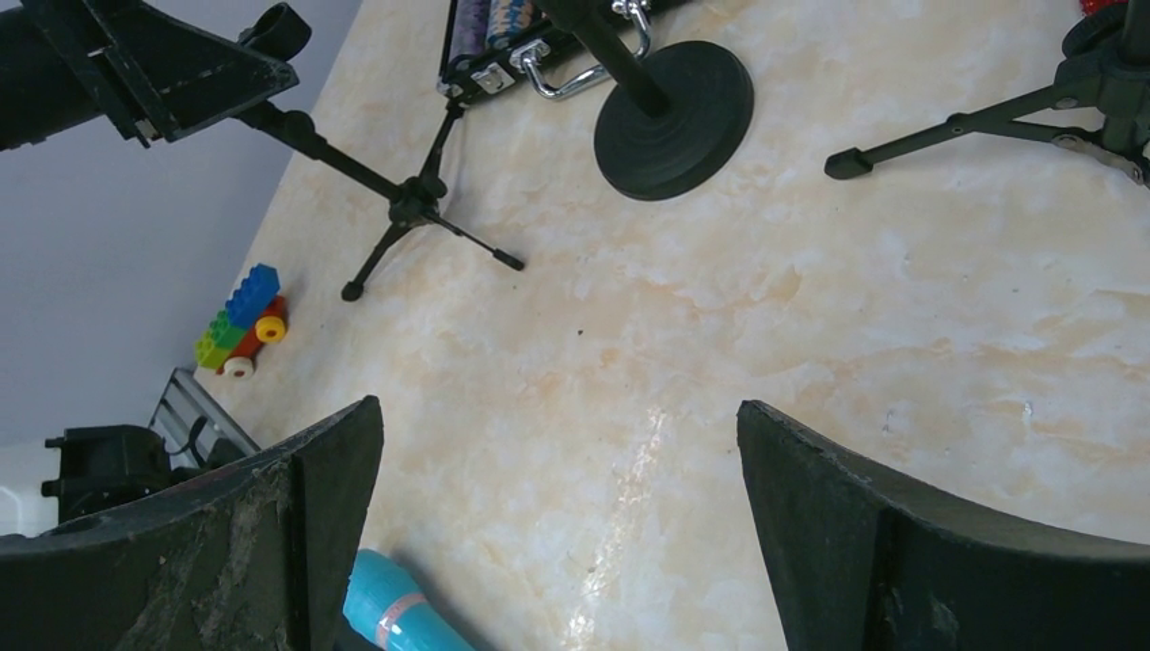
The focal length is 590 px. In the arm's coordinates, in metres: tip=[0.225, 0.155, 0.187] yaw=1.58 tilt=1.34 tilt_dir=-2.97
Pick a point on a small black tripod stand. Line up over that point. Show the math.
Small black tripod stand: at (1104, 71)
Spot straight below the gripper: (778, 495)
Gap right in the picture: about 0.150 m
Gap up in the picture: about 0.117 m
Picture right, in the arm's axes = (cos(yaw), sin(yaw)) = (cos(1.58), sin(1.58)) = (-0.009, 1.000)
Picture up, in the arm's axes = (-sin(yaw), cos(yaw)) = (-1.000, -0.009)
Move = gap right * picture right + gap up * picture up = 0.150 * (-0.009, 1.000) + 0.117 * (-1.000, -0.009) = (-0.118, 0.149) m
New position = tip + move = (0.225, 0.155) + (-0.118, 0.149) = (0.107, 0.304) m
Distance to move = sqrt((-0.118)^2 + 0.149^2) = 0.190 m
Lined up to begin with (within 0.02 m)? 0.190 >= 0.02, so no
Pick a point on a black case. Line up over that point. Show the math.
Black case: at (472, 84)
Spot straight below the gripper: (778, 495)
Gap right in the picture: about -0.194 m
Gap up in the picture: about 0.348 m
Picture right, in the arm's axes = (cos(yaw), sin(yaw)) = (cos(1.58), sin(1.58)) = (-0.009, 1.000)
Picture up, in the arm's axes = (-sin(yaw), cos(yaw)) = (-1.000, -0.009)
Move = gap right * picture right + gap up * picture up = -0.194 * (-0.009, 1.000) + 0.348 * (-1.000, -0.009) = (-0.346, -0.197) m
New position = tip + move = (0.225, 0.155) + (-0.346, -0.197) = (-0.121, -0.042) m
Distance to move = sqrt((-0.346)^2 + (-0.197)^2) = 0.398 m
Lined up to begin with (within 0.02 m)? 0.398 >= 0.02, so no
